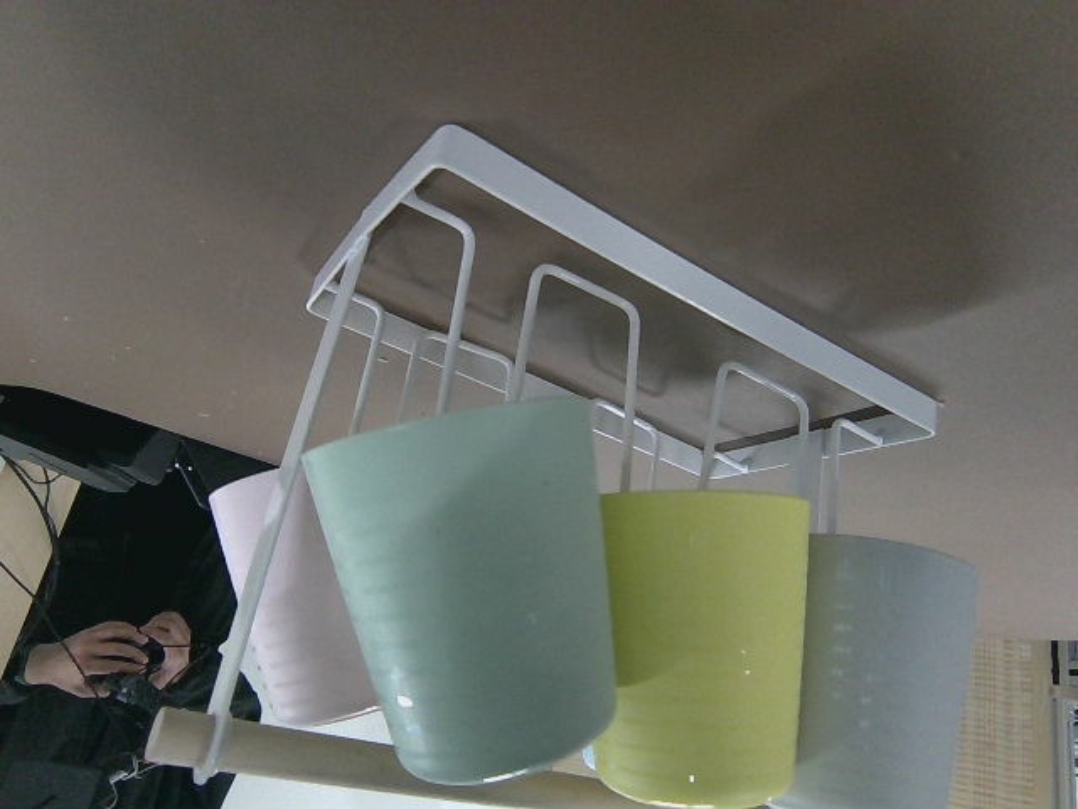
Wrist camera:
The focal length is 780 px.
> Does the width of the green cup at (x=462, y=523) exceed 3 centimetres?
Yes.
> Which is at less depth: the cup rack at (x=211, y=742) or the green cup at (x=462, y=523)?
It's the green cup.
> Find the real distance, not the image one, between the green cup at (x=462, y=523) and the cup rack at (x=211, y=742).
I'd say 9.8 centimetres.
